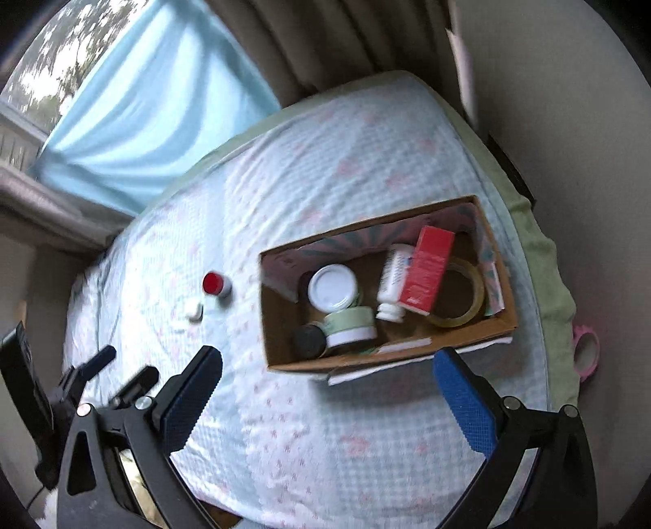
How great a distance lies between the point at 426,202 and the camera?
37.3 cm

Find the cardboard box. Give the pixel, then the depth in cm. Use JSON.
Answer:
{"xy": [391, 358], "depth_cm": 25.3}

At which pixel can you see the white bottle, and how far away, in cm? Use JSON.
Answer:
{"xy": [393, 277], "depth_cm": 32.6}

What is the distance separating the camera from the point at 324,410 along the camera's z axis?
360 millimetres

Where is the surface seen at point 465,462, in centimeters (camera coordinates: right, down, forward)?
(20.1, 26.4, 24.0)

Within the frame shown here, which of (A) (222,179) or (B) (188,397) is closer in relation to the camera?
(B) (188,397)

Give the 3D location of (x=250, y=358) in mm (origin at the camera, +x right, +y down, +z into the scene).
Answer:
(-143, 152, 444)

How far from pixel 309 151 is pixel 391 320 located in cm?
41.1

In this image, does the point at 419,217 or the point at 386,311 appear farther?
the point at 386,311

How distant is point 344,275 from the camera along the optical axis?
13.66 inches

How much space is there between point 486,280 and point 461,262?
4.3 cm

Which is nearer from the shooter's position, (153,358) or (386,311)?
(386,311)

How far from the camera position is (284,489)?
1.099 feet

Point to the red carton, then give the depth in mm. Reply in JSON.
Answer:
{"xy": [427, 271], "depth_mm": 273}

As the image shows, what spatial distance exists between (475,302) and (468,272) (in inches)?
1.71

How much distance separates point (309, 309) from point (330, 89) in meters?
0.622

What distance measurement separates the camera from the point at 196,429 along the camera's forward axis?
0.448 m

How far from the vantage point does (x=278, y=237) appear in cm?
48.1

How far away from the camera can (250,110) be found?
0.791 meters

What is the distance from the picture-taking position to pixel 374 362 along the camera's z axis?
0.261 meters
